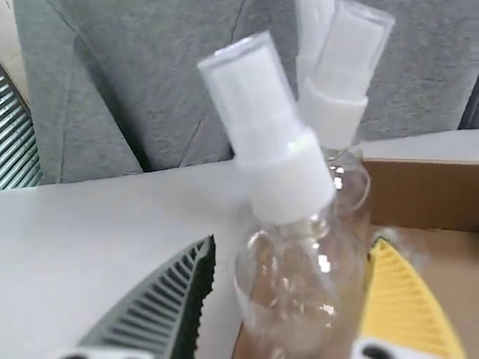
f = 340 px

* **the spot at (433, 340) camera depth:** 73mm
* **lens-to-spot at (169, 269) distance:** 106mm
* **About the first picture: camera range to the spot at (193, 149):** 367mm
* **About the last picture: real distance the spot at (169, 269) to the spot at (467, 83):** 360mm
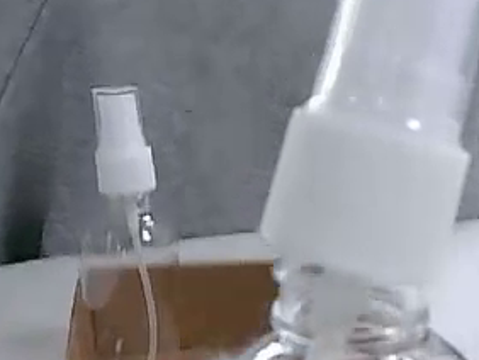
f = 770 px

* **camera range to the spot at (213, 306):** 454mm
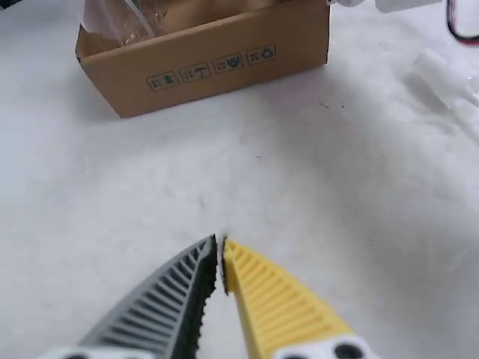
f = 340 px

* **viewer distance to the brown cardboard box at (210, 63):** 253mm
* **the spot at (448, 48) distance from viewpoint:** 236mm
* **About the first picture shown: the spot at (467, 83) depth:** 336mm
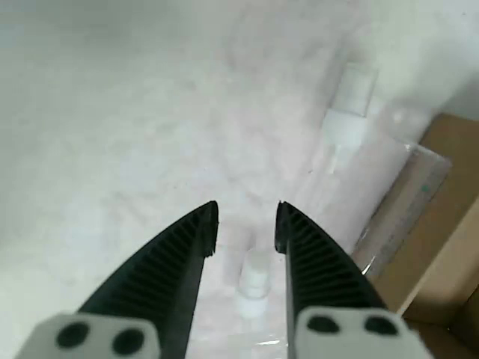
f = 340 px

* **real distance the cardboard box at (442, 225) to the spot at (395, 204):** 35mm
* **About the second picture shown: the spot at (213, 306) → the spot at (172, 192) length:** 132mm
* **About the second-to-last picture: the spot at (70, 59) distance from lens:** 351mm
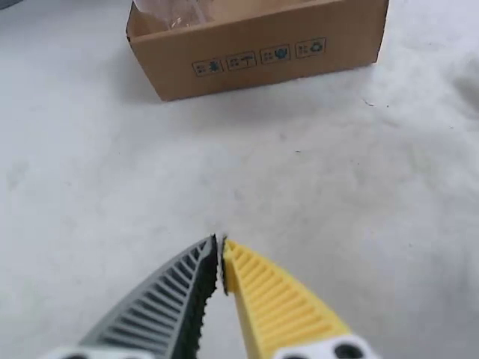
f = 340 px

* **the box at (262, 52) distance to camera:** 246mm
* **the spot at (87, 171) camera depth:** 264mm
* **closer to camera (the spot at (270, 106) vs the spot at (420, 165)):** The spot at (420, 165)
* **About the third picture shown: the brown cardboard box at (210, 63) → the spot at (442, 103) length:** 159mm
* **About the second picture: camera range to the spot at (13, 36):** 493mm
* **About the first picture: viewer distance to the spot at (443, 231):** 254mm
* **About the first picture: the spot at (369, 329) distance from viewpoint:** 76mm
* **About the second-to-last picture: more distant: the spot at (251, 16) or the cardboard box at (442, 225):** The cardboard box at (442, 225)
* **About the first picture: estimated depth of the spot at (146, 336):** 81mm
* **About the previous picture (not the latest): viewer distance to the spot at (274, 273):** 235mm
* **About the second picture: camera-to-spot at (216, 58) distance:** 519mm
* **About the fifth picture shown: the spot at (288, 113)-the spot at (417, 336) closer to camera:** The spot at (417, 336)
